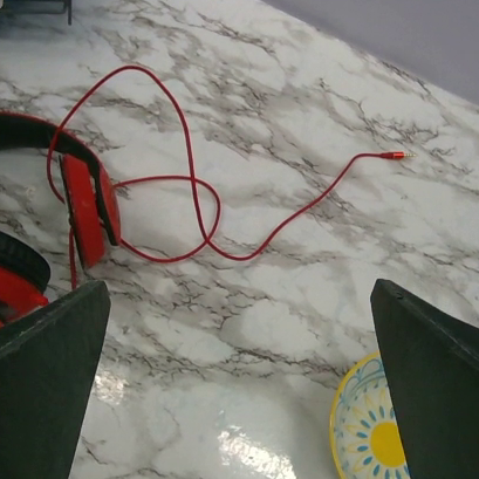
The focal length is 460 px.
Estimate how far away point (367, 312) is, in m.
0.403
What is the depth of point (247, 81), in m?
0.503
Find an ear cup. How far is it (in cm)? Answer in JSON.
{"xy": [75, 175], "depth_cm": 31.6}
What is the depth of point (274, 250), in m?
0.414
